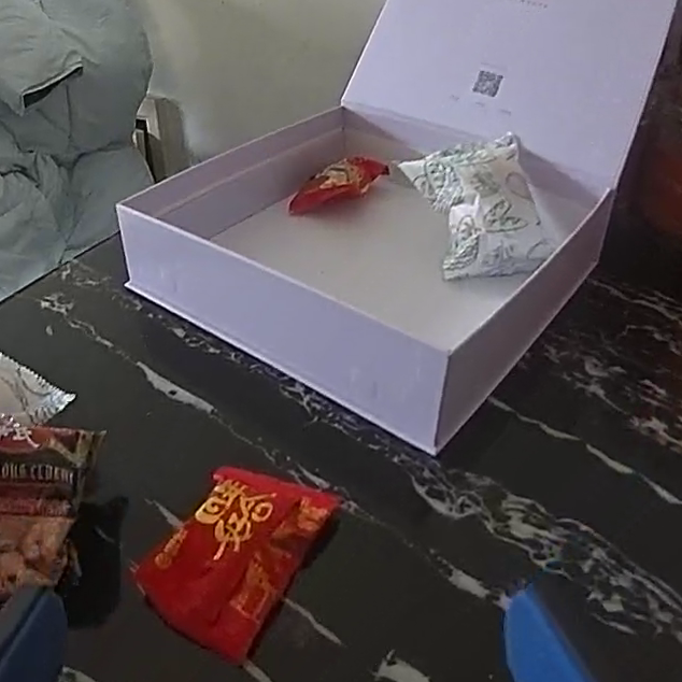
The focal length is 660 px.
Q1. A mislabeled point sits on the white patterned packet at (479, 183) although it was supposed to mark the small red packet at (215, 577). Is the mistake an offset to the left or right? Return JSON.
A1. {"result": "right"}

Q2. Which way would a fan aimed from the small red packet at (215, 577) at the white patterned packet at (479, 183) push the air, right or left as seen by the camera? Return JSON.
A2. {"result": "right"}

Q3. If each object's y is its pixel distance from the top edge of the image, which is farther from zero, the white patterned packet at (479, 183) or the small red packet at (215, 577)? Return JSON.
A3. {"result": "the small red packet"}

